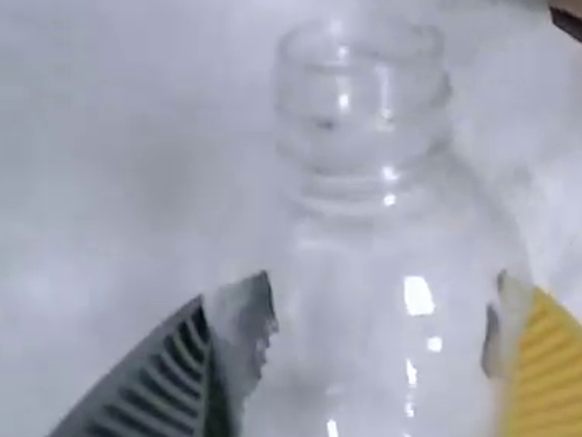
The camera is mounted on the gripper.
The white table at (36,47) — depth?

5.9in

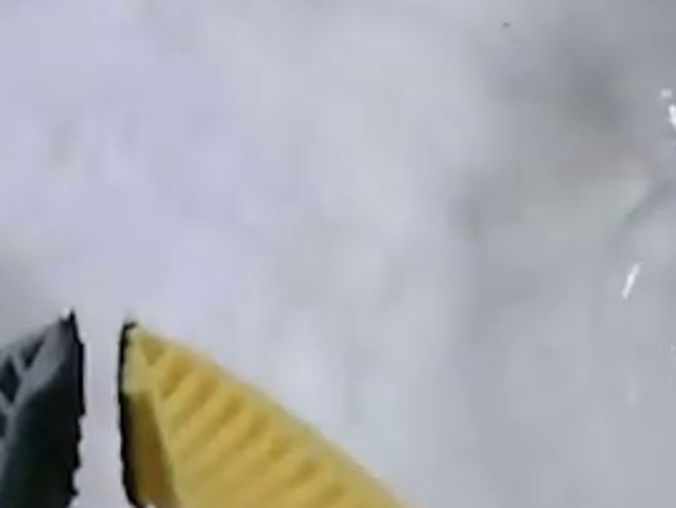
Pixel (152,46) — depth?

6.8in

